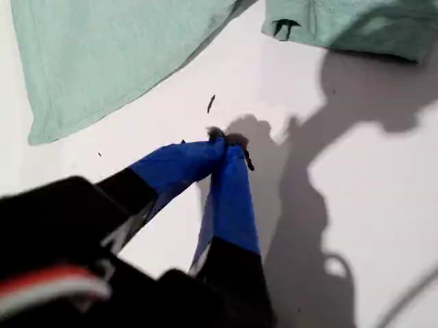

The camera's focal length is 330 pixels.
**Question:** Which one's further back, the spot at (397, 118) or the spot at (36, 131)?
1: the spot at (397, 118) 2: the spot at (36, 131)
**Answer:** 2

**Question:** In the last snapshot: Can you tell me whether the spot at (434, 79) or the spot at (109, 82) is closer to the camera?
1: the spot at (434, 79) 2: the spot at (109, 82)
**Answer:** 1

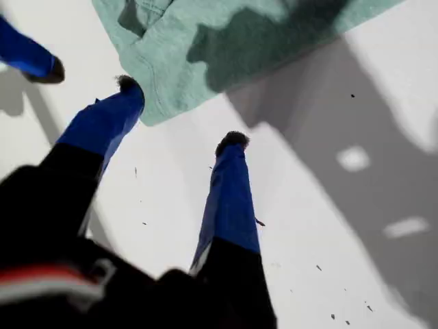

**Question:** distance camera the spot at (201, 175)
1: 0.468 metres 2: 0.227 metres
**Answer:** 2

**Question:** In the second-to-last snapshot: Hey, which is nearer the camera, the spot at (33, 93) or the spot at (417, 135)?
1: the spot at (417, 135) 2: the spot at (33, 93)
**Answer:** 1

